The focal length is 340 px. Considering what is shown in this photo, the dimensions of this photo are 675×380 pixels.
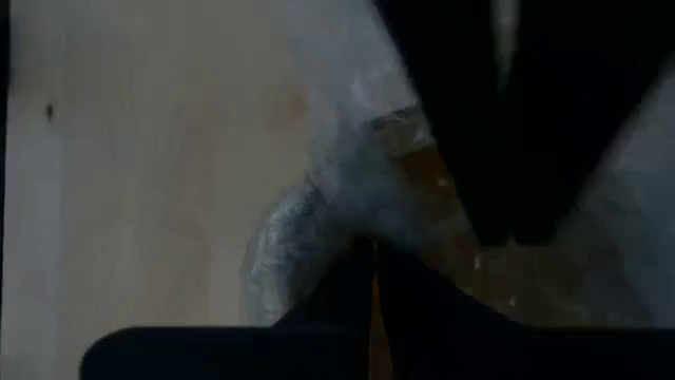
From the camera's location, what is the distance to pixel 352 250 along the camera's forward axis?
90 mm

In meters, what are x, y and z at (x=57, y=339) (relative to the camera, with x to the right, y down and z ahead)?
(-0.155, 0.082, 0.187)

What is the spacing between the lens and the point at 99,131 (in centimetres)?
18.4

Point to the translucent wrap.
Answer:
(306,228)

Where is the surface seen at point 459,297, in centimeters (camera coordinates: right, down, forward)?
(2.3, 2.0, 6.5)

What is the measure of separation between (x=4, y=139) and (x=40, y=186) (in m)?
0.032

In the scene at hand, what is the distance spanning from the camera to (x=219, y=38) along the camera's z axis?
0.600 ft

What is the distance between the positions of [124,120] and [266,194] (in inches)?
3.43

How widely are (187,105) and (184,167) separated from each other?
0.034m

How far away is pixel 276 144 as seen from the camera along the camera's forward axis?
7.24 inches

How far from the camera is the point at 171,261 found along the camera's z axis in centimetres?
18.5

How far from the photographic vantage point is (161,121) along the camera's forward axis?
0.603ft

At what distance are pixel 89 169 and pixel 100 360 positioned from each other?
0.191 meters

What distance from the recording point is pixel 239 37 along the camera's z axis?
0.600ft

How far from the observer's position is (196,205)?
18.5 cm
